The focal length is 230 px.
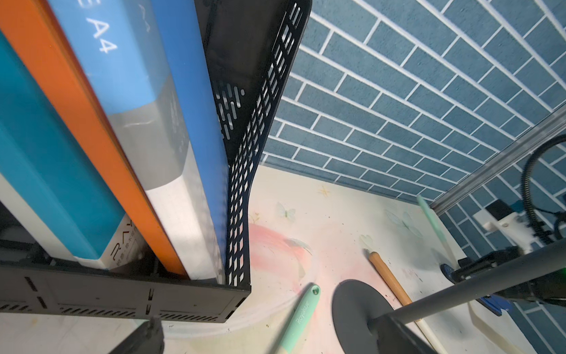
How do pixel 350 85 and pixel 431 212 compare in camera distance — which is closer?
pixel 350 85

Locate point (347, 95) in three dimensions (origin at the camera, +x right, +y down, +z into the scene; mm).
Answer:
(121, -144, 459)

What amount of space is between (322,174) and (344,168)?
0.058m

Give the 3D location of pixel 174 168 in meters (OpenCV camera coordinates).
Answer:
(-0.062, -0.004, 0.126)

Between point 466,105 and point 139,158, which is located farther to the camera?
point 466,105

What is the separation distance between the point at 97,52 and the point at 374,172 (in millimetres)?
629

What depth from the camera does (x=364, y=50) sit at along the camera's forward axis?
1.338 ft

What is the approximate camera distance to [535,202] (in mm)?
602

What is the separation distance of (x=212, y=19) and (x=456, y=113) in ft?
1.749

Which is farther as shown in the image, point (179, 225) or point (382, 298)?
point (382, 298)

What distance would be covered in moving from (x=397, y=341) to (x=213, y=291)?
16.3 cm

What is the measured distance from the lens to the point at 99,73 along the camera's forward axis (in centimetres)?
8.5

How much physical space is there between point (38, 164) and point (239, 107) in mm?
275

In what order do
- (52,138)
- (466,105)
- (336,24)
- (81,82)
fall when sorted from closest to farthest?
1. (81,82)
2. (52,138)
3. (336,24)
4. (466,105)

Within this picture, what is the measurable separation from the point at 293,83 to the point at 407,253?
0.425 m

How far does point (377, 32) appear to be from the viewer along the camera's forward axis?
1.290 ft

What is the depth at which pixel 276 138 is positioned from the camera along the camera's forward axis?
49.9 cm

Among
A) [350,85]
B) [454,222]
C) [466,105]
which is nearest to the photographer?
[350,85]

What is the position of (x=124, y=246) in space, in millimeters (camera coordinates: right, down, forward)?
(-138, 57, 188)

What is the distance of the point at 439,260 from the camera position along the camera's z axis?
0.573 m

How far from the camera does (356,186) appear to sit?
25.92 inches

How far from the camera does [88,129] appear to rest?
10.6cm

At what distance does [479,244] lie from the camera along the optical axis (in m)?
0.676
